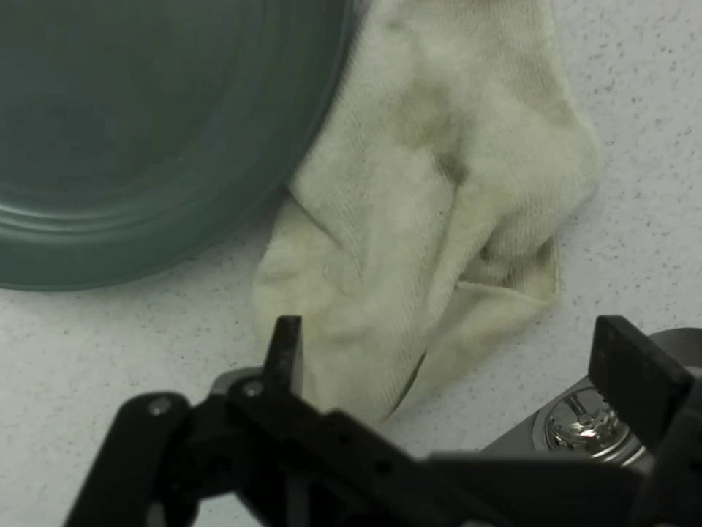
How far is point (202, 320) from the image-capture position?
0.885 feet

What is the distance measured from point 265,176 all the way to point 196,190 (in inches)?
1.40

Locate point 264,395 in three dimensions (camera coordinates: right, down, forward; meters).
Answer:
(-0.018, 0.028, 0.113)

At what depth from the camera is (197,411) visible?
11.4cm

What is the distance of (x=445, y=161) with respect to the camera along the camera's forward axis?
0.215 metres

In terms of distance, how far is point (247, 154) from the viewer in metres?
0.226

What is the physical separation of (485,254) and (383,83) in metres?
0.084

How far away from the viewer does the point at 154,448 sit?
3.74 inches

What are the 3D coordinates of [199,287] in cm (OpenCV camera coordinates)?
(-7.5, 1.2, 26.3)

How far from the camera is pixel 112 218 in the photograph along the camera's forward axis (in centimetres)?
23.9

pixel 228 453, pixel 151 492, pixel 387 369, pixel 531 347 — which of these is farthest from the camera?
pixel 531 347

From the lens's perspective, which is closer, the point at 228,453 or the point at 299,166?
the point at 228,453

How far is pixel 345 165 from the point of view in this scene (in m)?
0.215

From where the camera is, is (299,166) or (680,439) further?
(299,166)

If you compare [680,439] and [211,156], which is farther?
[211,156]

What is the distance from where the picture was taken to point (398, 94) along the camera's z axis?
0.208 metres

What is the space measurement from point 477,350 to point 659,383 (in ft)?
0.445

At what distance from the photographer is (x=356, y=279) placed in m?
0.230

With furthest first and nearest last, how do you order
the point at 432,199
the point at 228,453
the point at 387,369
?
the point at 387,369 > the point at 432,199 > the point at 228,453

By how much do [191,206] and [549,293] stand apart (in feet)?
0.565

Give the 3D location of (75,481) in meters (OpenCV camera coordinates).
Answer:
(-0.158, 0.125, 0.305)

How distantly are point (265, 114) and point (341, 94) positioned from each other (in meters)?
0.034

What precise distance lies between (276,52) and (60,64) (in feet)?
0.298
